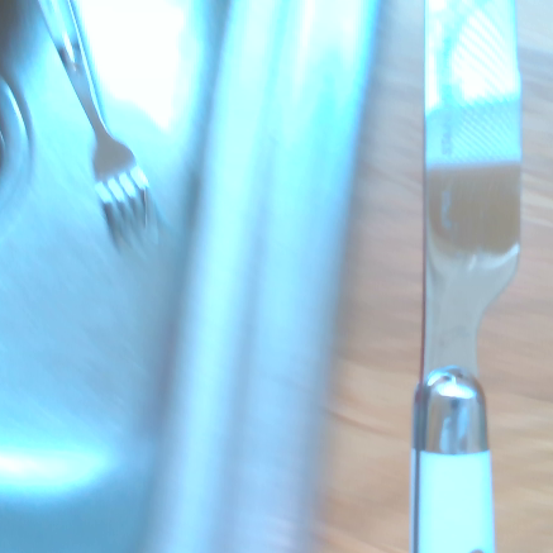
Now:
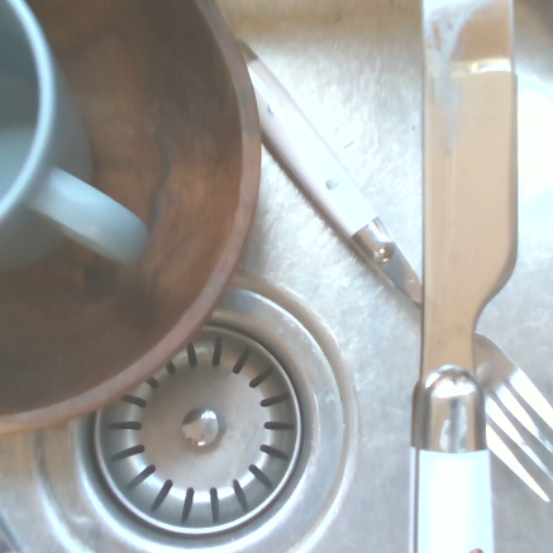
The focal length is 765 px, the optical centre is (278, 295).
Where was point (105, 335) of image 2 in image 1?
out of view
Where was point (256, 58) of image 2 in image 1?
out of view
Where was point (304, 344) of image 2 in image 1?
[14, 120]
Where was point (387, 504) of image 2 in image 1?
[36, 236]
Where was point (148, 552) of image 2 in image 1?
out of view
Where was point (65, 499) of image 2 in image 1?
out of view
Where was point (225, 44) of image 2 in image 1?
out of view
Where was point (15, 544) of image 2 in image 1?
out of view
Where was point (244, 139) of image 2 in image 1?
out of view
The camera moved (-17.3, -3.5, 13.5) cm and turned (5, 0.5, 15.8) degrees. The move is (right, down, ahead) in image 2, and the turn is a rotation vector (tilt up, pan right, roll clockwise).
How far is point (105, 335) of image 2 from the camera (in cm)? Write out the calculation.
Match in image 1: out of view, so can't triangulate
Depth ≈ 27.1 cm
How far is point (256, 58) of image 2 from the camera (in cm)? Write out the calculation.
Match in image 1: out of view, so can't triangulate
Depth ≈ 29.4 cm
